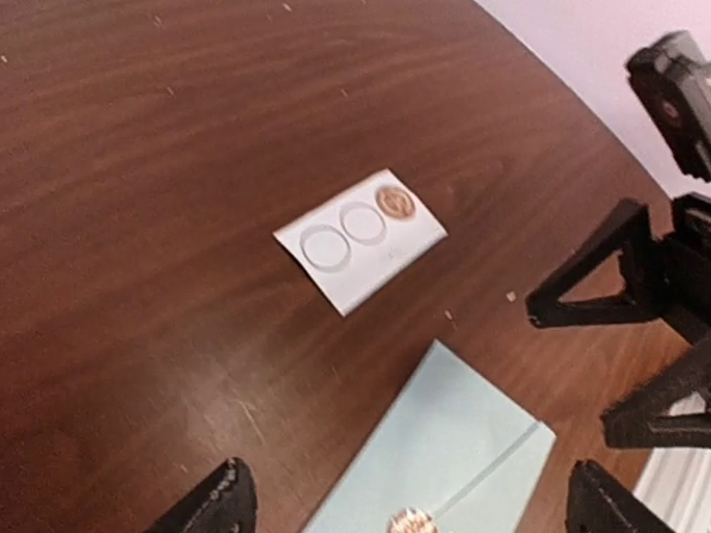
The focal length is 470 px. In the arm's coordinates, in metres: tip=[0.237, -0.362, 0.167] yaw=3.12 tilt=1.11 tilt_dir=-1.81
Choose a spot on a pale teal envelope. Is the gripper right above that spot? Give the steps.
Pale teal envelope: pixel (455, 453)
Spot straight below the gripper: (287, 516)
Offset right in the image ≈ 0.097 m
Offset up in the image ≈ 0.044 m
Image right, in the arm's axes = (cos(yaw), sin(yaw)) = (cos(3.12), sin(3.12)) = (-1.000, 0.022)
Image up, in the arm's axes = (-sin(yaw), cos(yaw)) = (-0.022, -1.000)
Move = offset right × image right + offset up × image up = 0.097 × (-1.000, 0.022) + 0.044 × (-0.022, -1.000) = (-0.098, -0.042) m
Goal = tip + move = (0.237, -0.362) + (-0.098, -0.042) = (0.139, -0.404) m
Distance to move = √((-0.098)² + (-0.042)²) = 0.107 m
Lined up (within 0.02 m)? 0.107 ≥ 0.02, so no
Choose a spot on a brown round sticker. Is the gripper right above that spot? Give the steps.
Brown round sticker: pixel (396, 202)
Spot straight below the gripper: (287, 516)
Offset right in the image ≈ 0.052 m
Offset up in the image ≈ 0.221 m
Image right, in the arm's axes = (cos(yaw), sin(yaw)) = (cos(3.12), sin(3.12)) = (-1.000, 0.022)
Image up, in the arm's axes = (-sin(yaw), cos(yaw)) = (-0.022, -1.000)
Move = offset right × image right + offset up × image up = 0.052 × (-1.000, 0.022) + 0.221 × (-0.022, -1.000) = (-0.057, -0.220) m
Goal = tip + move = (0.237, -0.362) + (-0.057, -0.220) = (0.180, -0.582) m
Distance to move = √((-0.057)² + (-0.220)²) = 0.227 m
Lined up (within 0.02 m)? 0.227 ≥ 0.02, so no
